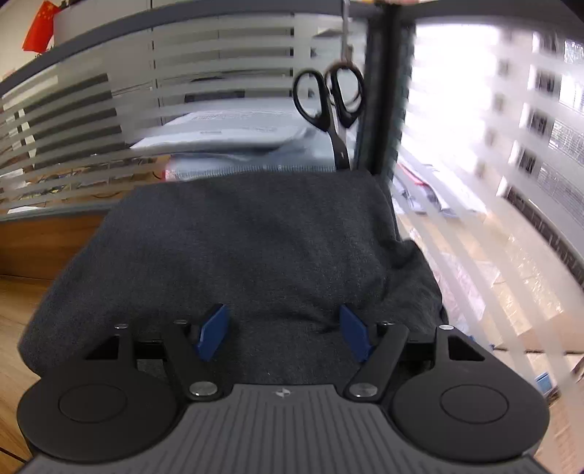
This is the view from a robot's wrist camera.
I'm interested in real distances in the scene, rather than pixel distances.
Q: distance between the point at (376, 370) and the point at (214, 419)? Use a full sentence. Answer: The straight-line distance between the point at (376, 370) and the point at (214, 419) is 4.2 cm.
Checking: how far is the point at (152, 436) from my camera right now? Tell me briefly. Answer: The scene depth at the point at (152, 436) is 4.0 cm.
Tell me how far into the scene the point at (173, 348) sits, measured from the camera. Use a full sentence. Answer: Looking through the camera, the point at (173, 348) is about 7.4 cm away.
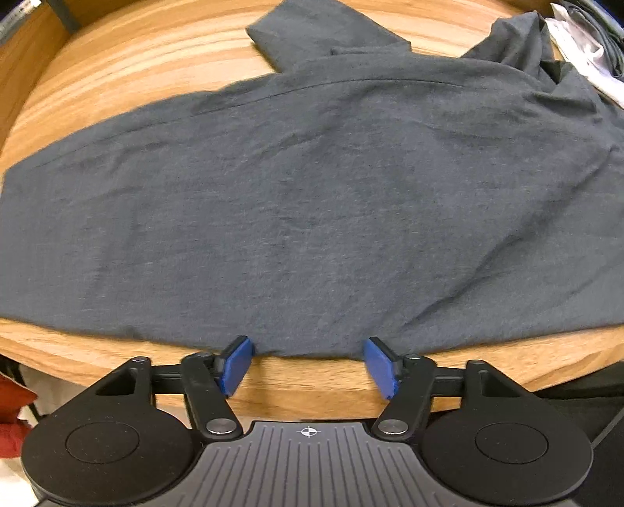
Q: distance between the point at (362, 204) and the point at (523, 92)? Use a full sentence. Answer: The straight-line distance between the point at (362, 204) and the point at (523, 92) is 19.8 cm.
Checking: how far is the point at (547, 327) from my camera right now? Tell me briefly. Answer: The scene depth at the point at (547, 327) is 13.5 cm.
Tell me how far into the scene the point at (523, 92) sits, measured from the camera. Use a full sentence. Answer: Looking through the camera, the point at (523, 92) is about 16.9 cm away.
